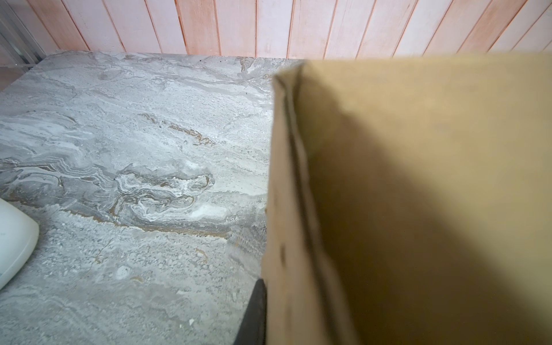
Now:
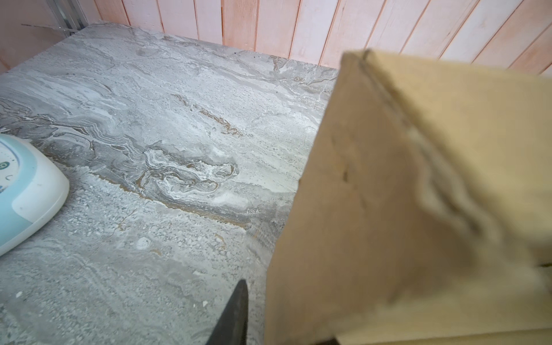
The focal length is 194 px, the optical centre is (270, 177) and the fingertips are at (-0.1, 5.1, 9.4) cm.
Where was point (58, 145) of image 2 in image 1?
[25, 187]
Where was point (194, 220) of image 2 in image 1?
[173, 239]
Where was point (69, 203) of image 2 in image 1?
[42, 246]
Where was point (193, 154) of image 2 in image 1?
[166, 172]
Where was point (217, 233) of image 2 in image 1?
[197, 247]
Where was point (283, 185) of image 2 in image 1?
[260, 186]
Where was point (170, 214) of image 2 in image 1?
[148, 237]
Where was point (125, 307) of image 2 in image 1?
[109, 341]
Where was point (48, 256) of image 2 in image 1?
[24, 304]
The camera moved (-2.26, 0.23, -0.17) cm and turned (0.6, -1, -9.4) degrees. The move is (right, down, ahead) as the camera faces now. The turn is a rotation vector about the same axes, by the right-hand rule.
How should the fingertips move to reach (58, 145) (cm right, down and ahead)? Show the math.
Match in image 1: (25, 187)
Lens distortion: small
With the camera's turn undone = (25, 187) rotated by (-0.6, 1, 9.4) degrees = (35, 150)
Shift in x = 35 − 58 = -23 px
Pixels from centre = 35 − 270 = -235 px
Depth = (focal length × move right − pixels from centre × move ahead) / shift = (194 × (-2.26) − (-235) × (-0.17)) / (-23) = (-438.44 − 39.95) / (-23) = -478.39 / (-23) = 20.8 cm
Right of the camera = (x − centre x) × depth / focal length = (58 − 270) × 20.8 / 194 = -22.7 cm
Down from the camera = (y − centre y) × depth / focal length = (145 − 177) × 20.8 / 194 = -3.4 cm
Offset = (right, down, depth) − fingertips = (-22.7, -3.4, 20.8) − (-0.1, 5.1, 9.4) = (-22.6, -8.5, 11.4) cm
Between the fingers? no
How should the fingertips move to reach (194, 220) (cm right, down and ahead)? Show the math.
Match in image 1: (173, 239)
Lens distortion: small
With the camera's turn undone = (173, 239) rotated by (-0.6, 1, 9.4) degrees = (168, 224)
Shift in x = 168 − 194 = -26 px
Pixels from centre = 168 − 270 = -102 px
Depth = (focal length × move right − pixels from centre × move ahead) / shift = (194 × (-2.26) − (-102) × (-0.17)) / (-26) = (-438.44 − 17.34) / (-26) = -455.78 / (-26) = 17.5 cm
Right of the camera ≈ -6.8 cm
Down from the camera ≈ 3.6 cm
Offset = (right, down, depth) − fingertips = (-6.8, 3.6, 17.5) − (-0.1, 5.1, 9.4) = (-6.7, -1.5, 8.1) cm
Between the fingers? no
